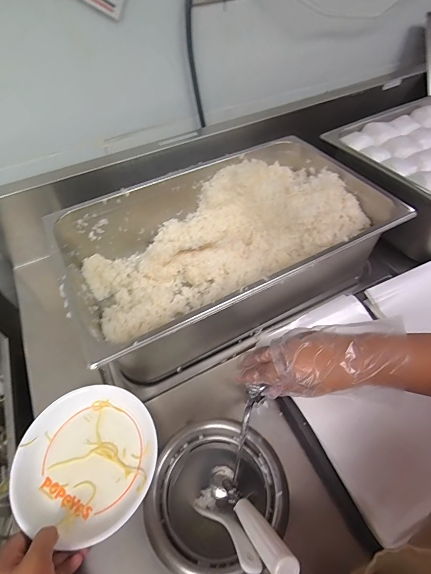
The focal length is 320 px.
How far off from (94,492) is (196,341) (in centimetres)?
24.2

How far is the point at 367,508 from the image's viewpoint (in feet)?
1.18

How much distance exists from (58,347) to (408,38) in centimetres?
109.2

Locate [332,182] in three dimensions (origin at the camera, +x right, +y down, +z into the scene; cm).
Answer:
(20.8, -18.5, 57.2)

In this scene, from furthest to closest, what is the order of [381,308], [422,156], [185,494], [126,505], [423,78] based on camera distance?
[423,78] → [422,156] → [381,308] → [185,494] → [126,505]

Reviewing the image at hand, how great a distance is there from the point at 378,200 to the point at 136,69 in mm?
509

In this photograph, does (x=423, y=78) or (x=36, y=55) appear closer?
(x=36, y=55)

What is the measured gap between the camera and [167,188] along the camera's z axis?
608 millimetres

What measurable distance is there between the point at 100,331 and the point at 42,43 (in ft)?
1.64

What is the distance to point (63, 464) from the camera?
1.341 feet

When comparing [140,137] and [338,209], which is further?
[140,137]

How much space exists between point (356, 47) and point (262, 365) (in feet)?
2.79

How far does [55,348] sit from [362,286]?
569 mm

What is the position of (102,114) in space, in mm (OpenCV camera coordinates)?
(-230, -353, 658)

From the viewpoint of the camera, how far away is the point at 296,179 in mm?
678

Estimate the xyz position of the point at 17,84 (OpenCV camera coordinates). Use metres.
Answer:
(-0.350, -0.360, 0.571)

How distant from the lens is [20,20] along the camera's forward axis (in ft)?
1.69

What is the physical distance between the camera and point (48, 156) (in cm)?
66.4

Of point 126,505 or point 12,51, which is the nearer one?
point 126,505

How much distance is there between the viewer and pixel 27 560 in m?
0.30

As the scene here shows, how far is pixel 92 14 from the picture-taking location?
0.54 m

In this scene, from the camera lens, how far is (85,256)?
1.946ft

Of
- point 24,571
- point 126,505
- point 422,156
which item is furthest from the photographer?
point 422,156
